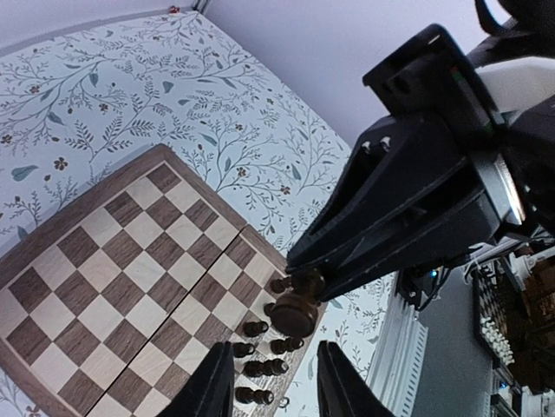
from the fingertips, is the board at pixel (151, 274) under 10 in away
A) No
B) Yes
B
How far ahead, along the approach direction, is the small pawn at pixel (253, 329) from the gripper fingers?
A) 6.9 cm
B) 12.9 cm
B
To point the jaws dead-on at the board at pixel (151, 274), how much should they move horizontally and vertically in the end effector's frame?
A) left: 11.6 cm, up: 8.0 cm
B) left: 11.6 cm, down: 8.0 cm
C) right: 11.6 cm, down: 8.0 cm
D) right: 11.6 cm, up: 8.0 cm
B
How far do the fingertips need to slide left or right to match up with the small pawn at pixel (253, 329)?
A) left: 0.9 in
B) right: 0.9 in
A
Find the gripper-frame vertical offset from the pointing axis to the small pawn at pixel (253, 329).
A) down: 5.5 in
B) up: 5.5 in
A
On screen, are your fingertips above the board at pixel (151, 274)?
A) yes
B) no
B
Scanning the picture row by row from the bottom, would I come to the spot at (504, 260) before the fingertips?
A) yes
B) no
B
